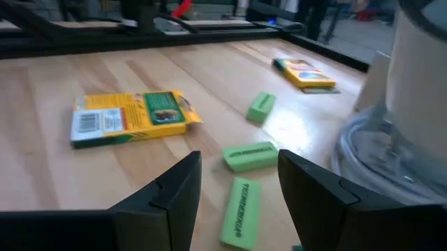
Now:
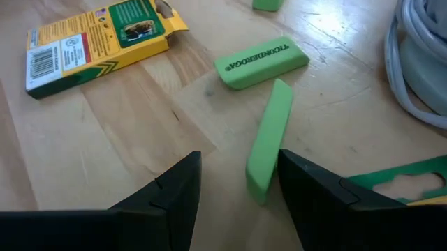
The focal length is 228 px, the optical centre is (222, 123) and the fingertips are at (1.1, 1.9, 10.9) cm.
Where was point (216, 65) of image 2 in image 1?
[223, 152]
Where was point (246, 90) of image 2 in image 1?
[241, 173]
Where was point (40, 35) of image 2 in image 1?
[86, 102]
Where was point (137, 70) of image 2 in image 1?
[159, 143]
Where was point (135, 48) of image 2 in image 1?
[161, 127]
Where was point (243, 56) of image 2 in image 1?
[241, 149]
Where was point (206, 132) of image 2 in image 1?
[210, 197]
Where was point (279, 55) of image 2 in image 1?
[264, 153]
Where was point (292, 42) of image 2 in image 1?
[274, 146]
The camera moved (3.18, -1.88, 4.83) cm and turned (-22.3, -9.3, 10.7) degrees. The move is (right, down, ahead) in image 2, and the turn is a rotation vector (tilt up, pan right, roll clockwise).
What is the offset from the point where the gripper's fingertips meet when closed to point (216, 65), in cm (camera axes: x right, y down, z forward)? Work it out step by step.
In image 1: (223, 152)
Lens distortion: small
With the camera's turn undone = (223, 152) rotated by (22.3, 9.3, -10.7) degrees = (258, 57)
Disparity in x = 258 - 216 = 42 px
Pixels from centre = 258 - 222 = 36 px
Depth = (focal length * move right - pixels from centre * move ahead) / disparity = (228 * 3.18 - 36 * 4.83) / 42 = (725.04 - 173.88) / 42 = 551.16 / 42 = 13.1 cm
Right of the camera = (x - centre x) * depth / focal length = (216 - 222) * 13.1 / 228 = -0.3 cm
Down from the camera = (y - centre y) * depth / focal length = (65 - 123) * 13.1 / 228 = -3.3 cm
From the fingertips = (right, down, depth) - fingertips = (-0.3, -3.3, 13.1) - (1.1, 1.9, 10.9) = (-1.4, -5.2, 2.2) cm
Is that point where the fingertips would close? no
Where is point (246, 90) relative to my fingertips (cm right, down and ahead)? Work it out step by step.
In image 1: (241, 173)
Lens distortion: small
With the camera's turn undone = (241, 173) rotated by (22.3, 9.3, -10.7) degrees = (280, 75)
Disparity in x = 280 - 246 = 34 px
Pixels from centre = 280 - 222 = 58 px
Depth = (focal length * move right - pixels from centre * move ahead) / disparity = (228 * 3.18 - 58 * 4.83) / 34 = (725.04 - 280.14) / 34 = 444.9 / 34 = 13.1 cm
Right of the camera = (x - centre x) * depth / focal length = (246 - 222) * 13.1 / 228 = 1.4 cm
Down from the camera = (y - centre y) * depth / focal length = (90 - 123) * 13.1 / 228 = -1.9 cm
From the fingertips = (right, down, depth) - fingertips = (1.4, -1.9, 13.1) - (1.1, 1.9, 10.9) = (0.3, -3.8, 2.2) cm
Is that point where the fingertips would close? no
